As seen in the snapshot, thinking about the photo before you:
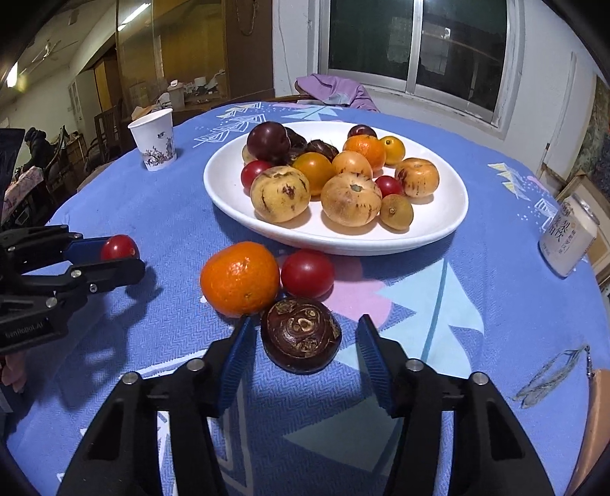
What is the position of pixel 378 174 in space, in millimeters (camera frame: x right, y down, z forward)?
(80, -96, 241)

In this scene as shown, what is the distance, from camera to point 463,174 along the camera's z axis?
0.915ft

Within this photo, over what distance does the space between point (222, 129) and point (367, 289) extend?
413mm

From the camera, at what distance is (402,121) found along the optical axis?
0.411 m

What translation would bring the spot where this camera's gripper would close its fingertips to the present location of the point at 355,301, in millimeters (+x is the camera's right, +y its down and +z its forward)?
(30, -10, 17)

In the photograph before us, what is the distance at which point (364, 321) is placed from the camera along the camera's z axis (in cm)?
11.2

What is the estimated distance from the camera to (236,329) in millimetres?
105

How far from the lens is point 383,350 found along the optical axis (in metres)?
0.087

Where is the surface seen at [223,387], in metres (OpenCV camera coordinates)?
(-0.030, 0.046, 0.072)

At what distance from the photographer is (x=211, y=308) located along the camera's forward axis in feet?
0.465

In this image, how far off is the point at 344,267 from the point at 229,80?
1.211 meters

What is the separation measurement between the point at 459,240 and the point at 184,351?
0.239 metres

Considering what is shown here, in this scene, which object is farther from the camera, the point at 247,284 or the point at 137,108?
the point at 137,108

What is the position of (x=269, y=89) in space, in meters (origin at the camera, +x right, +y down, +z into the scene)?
(-0.223, -1.035, 1.136)

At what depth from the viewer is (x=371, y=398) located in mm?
106

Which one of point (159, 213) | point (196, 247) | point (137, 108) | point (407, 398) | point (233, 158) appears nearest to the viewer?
point (407, 398)

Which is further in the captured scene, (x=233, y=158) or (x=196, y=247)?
(x=233, y=158)

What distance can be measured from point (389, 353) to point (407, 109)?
1.353m

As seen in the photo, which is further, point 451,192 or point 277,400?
point 451,192

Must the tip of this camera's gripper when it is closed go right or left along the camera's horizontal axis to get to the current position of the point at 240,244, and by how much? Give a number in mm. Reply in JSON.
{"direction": "left", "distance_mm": 38}

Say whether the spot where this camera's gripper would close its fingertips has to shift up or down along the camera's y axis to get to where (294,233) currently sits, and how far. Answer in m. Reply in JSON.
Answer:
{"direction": "up", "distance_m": 0.052}

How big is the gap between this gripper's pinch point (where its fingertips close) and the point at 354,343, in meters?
0.029

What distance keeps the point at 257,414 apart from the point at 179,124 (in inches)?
52.58

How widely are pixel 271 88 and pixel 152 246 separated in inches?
56.52

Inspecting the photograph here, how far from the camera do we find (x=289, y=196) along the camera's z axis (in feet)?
0.498

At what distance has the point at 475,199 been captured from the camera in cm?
23.7

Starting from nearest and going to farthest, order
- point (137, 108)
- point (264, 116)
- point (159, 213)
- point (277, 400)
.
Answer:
point (277, 400) → point (159, 213) → point (264, 116) → point (137, 108)
